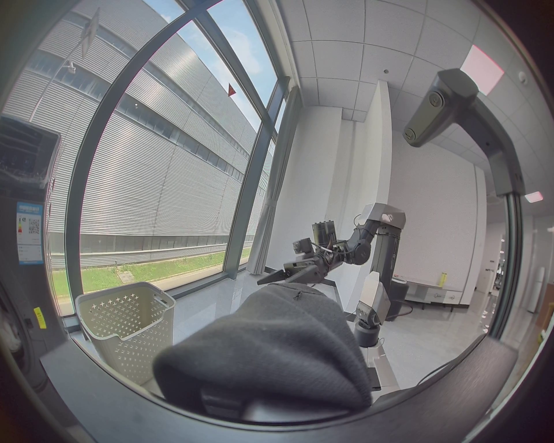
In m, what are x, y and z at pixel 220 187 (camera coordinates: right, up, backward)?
(-0.538, 0.320, -1.376)

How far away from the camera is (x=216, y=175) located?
1.279 metres

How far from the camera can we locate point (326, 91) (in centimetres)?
189.0

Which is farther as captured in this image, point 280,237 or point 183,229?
point 280,237

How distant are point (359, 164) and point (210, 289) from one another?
267.6 cm

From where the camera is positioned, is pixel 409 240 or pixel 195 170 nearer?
pixel 195 170

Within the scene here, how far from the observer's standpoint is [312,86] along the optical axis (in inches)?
73.90

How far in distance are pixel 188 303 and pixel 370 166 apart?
240.5 cm

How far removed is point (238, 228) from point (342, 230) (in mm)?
1501

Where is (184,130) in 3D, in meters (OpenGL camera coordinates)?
(-0.637, 0.623, -0.846)

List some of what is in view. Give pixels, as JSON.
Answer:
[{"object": "grey mound", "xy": [272, 340]}]

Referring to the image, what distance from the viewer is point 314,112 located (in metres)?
2.246

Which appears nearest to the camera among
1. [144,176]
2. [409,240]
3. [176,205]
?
[144,176]

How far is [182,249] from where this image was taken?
1.062m

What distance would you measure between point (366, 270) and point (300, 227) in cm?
106.2

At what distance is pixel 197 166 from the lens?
1.041m

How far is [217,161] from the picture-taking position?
1247 mm

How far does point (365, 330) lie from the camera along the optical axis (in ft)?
1.158
